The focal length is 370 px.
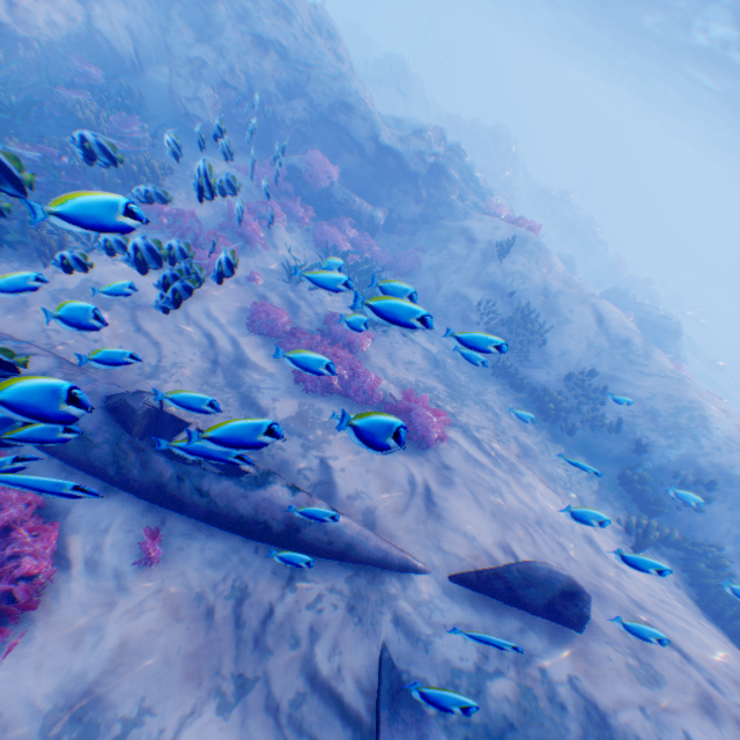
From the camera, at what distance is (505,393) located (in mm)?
11523

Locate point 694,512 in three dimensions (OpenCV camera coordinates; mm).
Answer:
(8307, 3657, 9477)

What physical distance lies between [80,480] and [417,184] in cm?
1473

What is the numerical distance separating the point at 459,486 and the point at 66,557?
19.8 ft

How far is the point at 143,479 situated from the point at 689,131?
59.3m

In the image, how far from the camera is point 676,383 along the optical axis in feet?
37.5

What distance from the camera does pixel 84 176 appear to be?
9.87m

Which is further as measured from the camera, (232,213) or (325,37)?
(325,37)

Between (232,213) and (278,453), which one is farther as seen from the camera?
(232,213)

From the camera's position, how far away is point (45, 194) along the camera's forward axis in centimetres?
898

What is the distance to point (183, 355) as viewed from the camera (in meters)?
7.89

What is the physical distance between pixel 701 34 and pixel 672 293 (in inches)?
1288

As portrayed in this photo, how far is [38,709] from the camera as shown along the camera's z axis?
148 inches

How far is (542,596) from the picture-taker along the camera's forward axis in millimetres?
4941

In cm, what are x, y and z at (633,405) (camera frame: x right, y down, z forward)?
(794, 106, 1116)

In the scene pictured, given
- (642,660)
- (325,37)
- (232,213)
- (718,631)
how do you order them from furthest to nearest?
1. (325,37)
2. (232,213)
3. (718,631)
4. (642,660)

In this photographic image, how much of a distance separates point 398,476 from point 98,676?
4.67m

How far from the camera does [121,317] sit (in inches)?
307

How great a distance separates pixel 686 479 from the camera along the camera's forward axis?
32.0 feet

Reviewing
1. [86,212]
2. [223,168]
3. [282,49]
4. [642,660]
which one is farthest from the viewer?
[282,49]

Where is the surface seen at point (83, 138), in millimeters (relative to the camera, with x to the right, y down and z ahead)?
(-3764, -3050, 4867)

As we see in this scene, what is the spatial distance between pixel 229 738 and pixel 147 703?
0.95 meters

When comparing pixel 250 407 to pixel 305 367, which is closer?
pixel 305 367
